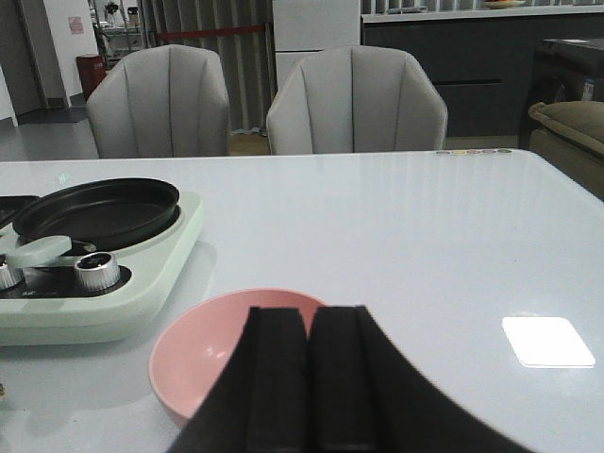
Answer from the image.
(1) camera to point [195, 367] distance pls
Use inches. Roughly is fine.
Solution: 13 in
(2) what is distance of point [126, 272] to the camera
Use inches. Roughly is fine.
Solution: 16 in
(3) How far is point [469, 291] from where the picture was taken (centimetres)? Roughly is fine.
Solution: 47 cm
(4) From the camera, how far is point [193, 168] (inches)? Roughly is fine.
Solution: 34 in
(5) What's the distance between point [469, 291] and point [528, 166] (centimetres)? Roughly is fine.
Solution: 43 cm
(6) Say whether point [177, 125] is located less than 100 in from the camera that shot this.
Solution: yes
